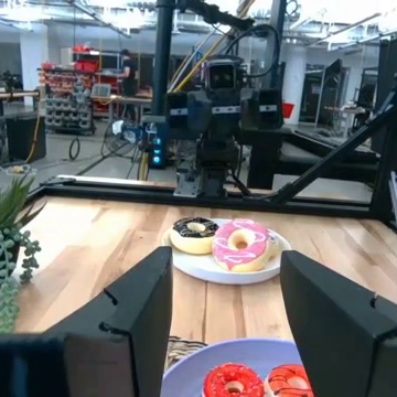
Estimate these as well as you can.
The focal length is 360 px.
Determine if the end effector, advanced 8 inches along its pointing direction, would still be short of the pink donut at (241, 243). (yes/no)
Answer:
yes
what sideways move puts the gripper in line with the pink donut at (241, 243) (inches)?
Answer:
2.0 inches right
